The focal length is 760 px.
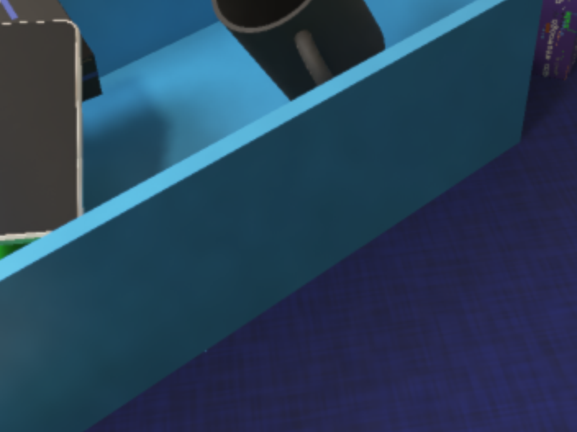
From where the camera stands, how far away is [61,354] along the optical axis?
359mm

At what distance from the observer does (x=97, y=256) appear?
0.34m

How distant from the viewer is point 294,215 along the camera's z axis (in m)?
0.42

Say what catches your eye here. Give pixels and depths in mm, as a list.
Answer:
- phone (13, 135): 428 mm

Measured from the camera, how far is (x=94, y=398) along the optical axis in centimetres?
39.0

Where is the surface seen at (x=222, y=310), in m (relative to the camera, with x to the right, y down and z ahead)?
(-0.037, 0.052, 0.420)

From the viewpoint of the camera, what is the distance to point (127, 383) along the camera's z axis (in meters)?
0.40

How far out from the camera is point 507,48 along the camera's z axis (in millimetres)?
465

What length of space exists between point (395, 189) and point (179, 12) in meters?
0.29

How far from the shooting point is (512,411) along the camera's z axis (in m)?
0.38

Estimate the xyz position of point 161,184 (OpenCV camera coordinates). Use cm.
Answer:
(-5.8, -1.4, 35.1)

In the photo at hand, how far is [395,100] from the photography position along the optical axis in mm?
422
